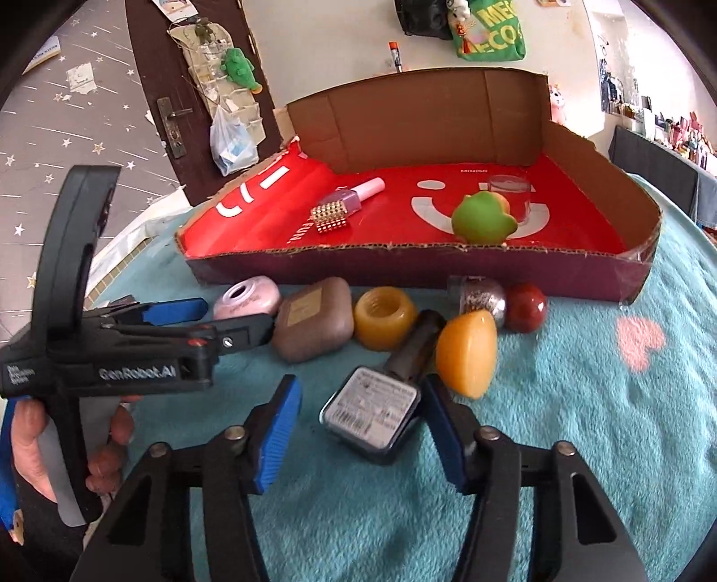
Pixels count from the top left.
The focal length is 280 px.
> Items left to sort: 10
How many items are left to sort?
10 items
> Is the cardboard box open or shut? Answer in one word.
Open
> How much further from the lens than the spot at (428,340) is the spot at (353,110)?
Roughly 0.177 metres
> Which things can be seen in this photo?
There is a cardboard box, a small brush with a pink handle, a dark bottle-like item with a white label, a yellow-orange ring-shaped item, a dark red ball, a door, hanging bags and black grippers.
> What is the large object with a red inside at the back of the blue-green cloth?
It is a cardboard box with low sides and a raised back.
